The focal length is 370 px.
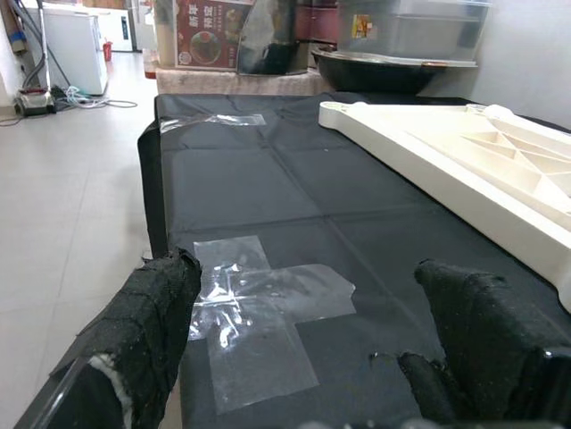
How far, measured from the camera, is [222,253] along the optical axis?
0.301 metres

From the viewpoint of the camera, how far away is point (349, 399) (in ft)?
0.638

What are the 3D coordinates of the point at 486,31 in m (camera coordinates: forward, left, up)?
(0.912, -0.492, 0.460)

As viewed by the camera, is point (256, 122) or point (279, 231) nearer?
point (279, 231)

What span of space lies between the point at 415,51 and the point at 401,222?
26.21 inches

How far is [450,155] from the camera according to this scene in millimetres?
474

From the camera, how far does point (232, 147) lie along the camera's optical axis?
0.516 meters

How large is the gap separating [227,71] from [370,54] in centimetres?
43.6

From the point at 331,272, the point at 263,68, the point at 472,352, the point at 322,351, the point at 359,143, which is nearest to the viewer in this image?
the point at 472,352

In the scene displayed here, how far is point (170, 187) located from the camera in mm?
400

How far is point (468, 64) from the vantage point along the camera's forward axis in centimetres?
91.1

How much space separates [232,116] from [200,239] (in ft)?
1.234

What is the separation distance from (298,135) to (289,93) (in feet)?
2.038

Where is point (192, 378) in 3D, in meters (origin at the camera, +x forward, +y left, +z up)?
(0.199, 0.053, -0.089)

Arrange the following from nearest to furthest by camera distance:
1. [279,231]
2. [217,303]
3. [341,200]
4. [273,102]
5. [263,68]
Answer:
[217,303]
[279,231]
[341,200]
[273,102]
[263,68]

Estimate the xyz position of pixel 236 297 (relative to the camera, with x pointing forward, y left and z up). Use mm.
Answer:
(258, 37, -57)

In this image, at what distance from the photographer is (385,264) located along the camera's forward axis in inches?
12.02

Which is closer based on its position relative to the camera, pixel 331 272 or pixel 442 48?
pixel 331 272

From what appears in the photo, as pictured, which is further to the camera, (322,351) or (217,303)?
(217,303)

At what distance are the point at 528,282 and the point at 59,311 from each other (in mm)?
1166

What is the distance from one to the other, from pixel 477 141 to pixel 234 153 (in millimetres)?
364

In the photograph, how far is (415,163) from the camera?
1.514 ft

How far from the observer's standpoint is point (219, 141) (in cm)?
52.9
